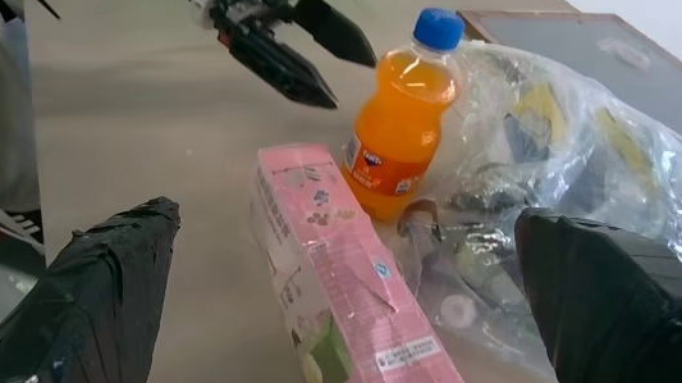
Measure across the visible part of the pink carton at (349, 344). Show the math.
Actual size ≈ 6.8 cm
Endpoints: (304, 371), (419, 304)
Apparent size = sqrt((419 - 304)^2 + (371 - 304)^2) = 133 px
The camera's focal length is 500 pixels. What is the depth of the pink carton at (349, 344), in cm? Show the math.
Distance from the camera = focal length * actual size / apparent size = 500 * 6.8 / 133 = 25.6 cm
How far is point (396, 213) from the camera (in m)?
0.349
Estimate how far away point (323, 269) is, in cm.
26.2
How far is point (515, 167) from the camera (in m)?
0.310
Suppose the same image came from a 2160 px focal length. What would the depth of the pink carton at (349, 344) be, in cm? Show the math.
Distance from the camera = focal length * actual size / apparent size = 2160 * 6.8 / 133 = 110.4 cm
